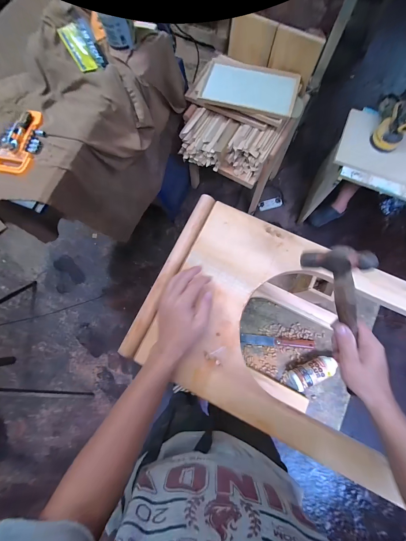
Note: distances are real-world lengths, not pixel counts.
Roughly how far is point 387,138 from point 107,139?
46.91 inches

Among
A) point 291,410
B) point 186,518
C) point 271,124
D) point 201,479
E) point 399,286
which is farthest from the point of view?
point 271,124

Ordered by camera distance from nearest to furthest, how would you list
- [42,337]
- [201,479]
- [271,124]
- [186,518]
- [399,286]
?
1. [186,518]
2. [201,479]
3. [399,286]
4. [271,124]
5. [42,337]

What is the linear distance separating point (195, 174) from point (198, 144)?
1.688 feet

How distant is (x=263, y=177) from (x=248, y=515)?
1.29 meters

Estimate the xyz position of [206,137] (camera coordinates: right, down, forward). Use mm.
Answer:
(18, -622, 1083)

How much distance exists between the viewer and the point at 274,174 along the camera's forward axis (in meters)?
1.63

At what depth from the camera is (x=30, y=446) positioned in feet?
4.47

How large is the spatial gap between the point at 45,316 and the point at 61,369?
1.134 ft

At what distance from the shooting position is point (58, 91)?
0.84 metres

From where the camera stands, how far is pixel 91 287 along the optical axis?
154.6 centimetres

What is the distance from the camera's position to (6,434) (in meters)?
1.34

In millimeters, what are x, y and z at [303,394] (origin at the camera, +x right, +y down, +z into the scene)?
(370, 457, 855)

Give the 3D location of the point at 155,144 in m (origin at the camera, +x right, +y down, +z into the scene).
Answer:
(-0.214, -0.568, 1.049)

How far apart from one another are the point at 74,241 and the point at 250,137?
1.27 metres

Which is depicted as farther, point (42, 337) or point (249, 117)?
point (42, 337)

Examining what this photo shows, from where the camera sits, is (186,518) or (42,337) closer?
(186,518)

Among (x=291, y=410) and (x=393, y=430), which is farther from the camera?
(x=291, y=410)

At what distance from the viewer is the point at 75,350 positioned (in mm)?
1460

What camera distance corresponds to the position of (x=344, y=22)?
1199mm

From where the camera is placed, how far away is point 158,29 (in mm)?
919

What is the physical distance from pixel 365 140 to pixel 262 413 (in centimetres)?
130.9

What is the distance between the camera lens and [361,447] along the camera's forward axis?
425 mm
